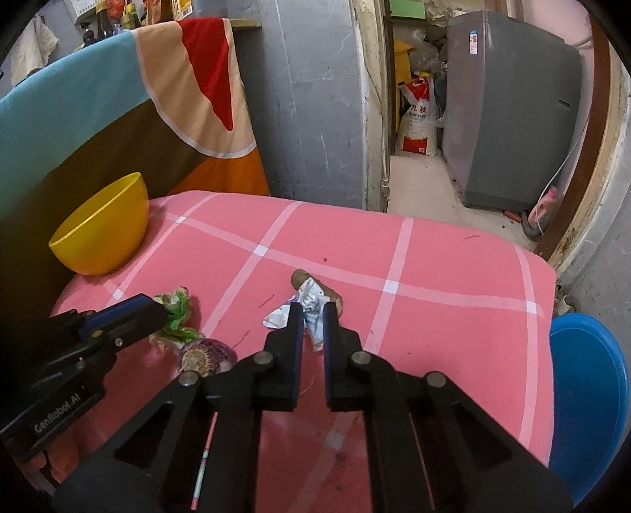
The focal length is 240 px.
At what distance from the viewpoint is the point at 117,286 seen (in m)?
0.173

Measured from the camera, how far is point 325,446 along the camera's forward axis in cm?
9.2

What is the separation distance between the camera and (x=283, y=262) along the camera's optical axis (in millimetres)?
181

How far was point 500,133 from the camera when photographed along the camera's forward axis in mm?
597

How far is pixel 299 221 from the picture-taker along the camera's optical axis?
0.209 meters

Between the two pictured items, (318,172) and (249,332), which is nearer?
(249,332)

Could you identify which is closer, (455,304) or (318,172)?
(455,304)

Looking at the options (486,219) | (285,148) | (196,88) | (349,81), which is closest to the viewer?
(196,88)

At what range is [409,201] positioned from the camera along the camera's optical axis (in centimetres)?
97.5

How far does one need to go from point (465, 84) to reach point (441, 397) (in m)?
1.090

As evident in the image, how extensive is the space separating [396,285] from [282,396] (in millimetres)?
112

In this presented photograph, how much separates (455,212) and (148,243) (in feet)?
3.419

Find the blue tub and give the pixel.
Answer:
(588, 399)

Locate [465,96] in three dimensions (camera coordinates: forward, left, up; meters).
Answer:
(0.683, -0.628, 0.624)

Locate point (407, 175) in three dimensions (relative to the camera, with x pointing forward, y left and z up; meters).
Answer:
(1.105, -0.481, 0.374)

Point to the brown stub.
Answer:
(300,278)

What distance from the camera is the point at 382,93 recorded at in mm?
427

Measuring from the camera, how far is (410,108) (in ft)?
3.602

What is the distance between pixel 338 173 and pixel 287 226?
1.432ft

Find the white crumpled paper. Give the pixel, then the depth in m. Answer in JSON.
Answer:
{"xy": [312, 306], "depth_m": 0.128}
